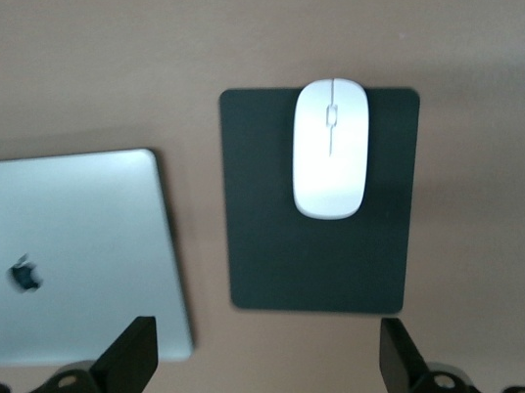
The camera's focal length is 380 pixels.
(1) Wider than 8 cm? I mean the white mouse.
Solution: no
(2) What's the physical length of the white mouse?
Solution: My estimate is 11.4 cm.
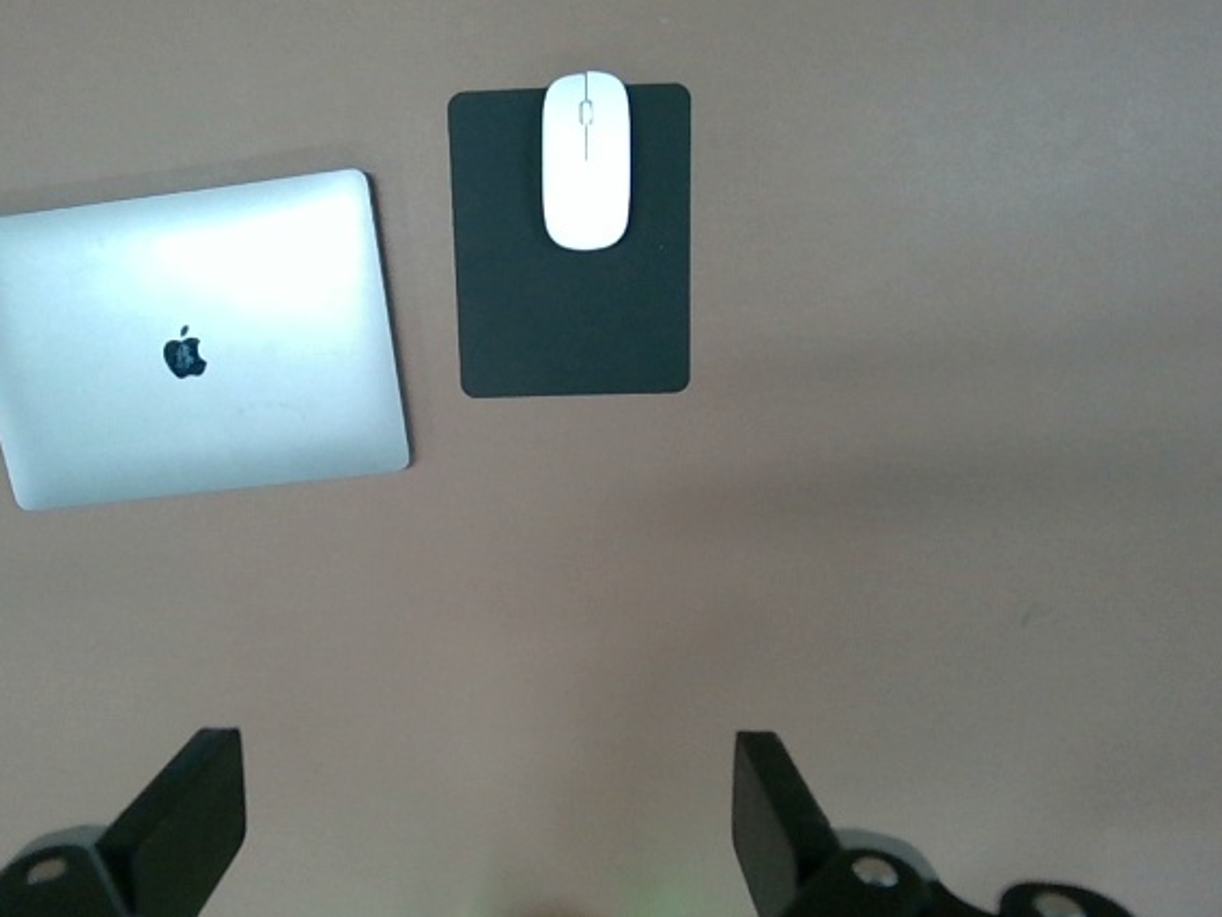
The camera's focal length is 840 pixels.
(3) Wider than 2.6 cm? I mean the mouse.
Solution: yes
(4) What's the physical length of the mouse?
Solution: My estimate is 11.4 cm.
